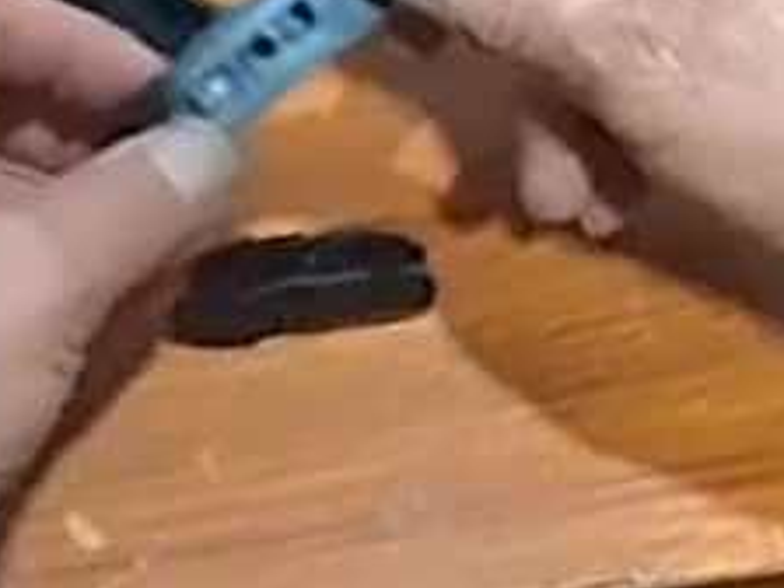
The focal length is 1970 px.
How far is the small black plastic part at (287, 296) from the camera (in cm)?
41.4
